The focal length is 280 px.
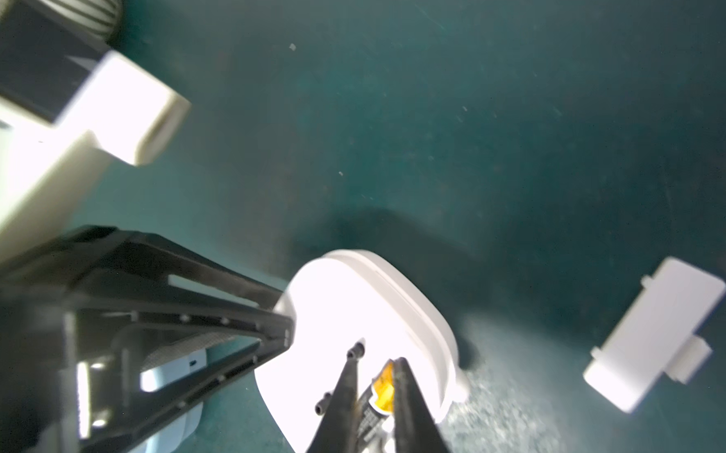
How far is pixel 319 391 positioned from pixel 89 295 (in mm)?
98

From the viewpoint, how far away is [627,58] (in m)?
0.116

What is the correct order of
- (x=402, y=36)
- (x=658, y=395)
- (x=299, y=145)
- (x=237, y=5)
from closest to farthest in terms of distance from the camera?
(x=658, y=395)
(x=402, y=36)
(x=299, y=145)
(x=237, y=5)

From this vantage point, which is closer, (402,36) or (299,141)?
(402,36)

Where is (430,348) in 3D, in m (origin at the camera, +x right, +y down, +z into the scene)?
(0.029, 0.048, 0.117)

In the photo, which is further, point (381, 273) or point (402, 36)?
point (402, 36)

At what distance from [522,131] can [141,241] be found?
0.189 meters

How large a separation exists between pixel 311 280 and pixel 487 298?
3.46 inches

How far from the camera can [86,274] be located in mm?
98

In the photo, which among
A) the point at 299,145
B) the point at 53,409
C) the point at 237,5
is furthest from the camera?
the point at 237,5

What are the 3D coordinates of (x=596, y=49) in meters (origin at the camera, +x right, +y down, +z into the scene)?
(0.105, -0.074, 0.120)

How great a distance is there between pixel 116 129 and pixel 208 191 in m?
0.152

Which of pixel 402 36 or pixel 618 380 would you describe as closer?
pixel 618 380

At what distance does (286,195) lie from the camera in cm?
19.9

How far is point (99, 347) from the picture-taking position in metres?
0.093

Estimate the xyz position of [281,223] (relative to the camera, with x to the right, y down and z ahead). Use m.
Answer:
(-0.058, -0.002, 0.200)

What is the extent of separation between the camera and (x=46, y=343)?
0.278 feet

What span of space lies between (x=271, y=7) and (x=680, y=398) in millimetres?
311

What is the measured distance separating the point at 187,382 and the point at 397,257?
0.365 ft

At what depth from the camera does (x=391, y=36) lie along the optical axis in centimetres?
16.4

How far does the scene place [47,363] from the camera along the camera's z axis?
3.33 inches

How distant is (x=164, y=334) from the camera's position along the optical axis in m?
0.109

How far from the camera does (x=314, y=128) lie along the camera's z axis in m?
0.188
